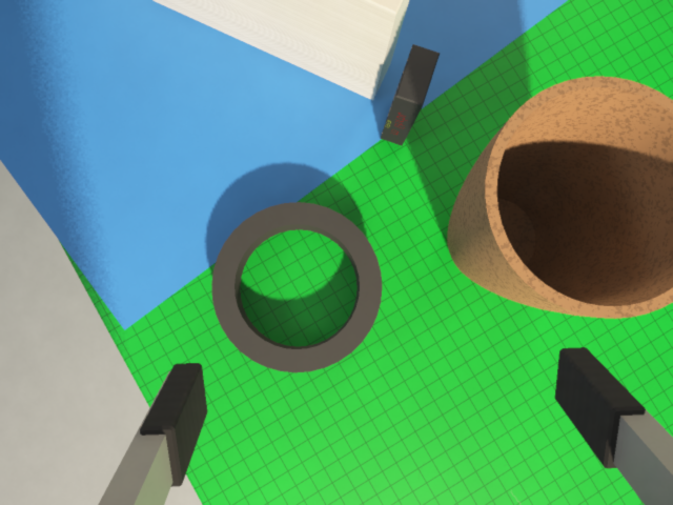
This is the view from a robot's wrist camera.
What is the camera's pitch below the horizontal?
84°
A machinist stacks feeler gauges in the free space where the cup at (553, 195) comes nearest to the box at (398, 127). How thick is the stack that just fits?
4.2 centimetres
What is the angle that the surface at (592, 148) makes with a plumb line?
6°
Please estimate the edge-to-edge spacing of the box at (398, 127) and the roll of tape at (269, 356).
6.2 centimetres
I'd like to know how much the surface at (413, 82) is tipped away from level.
0°
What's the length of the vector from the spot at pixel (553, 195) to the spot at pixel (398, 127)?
10.3 centimetres
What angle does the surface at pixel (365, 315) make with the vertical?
90°
